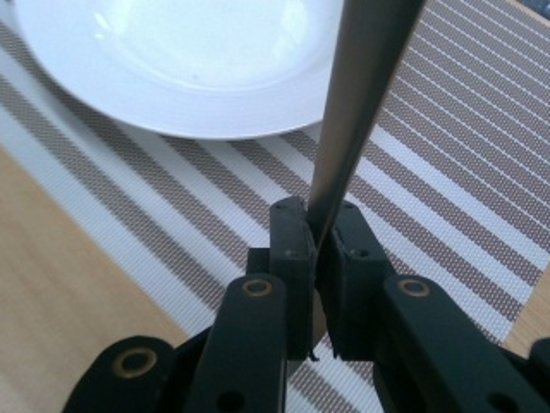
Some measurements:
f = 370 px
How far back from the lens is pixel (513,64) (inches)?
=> Somewhere near 9.5 in.
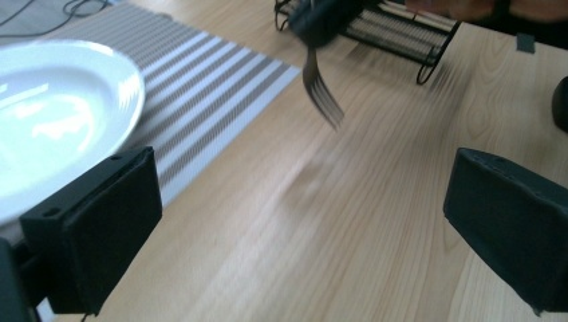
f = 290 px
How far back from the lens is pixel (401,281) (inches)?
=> Somewhere near 7.7 in.
